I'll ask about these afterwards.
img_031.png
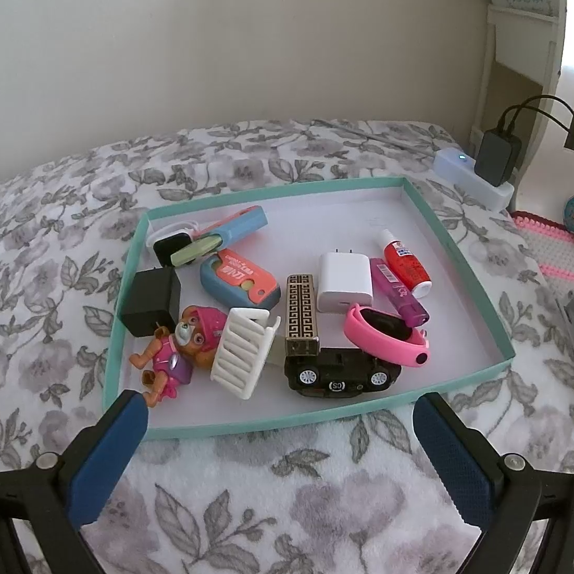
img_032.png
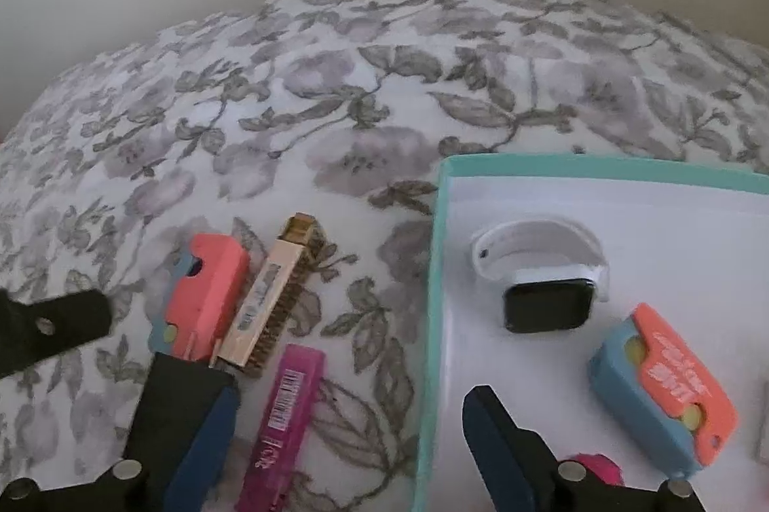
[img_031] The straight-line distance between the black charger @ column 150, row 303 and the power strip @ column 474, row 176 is 0.40 metres.
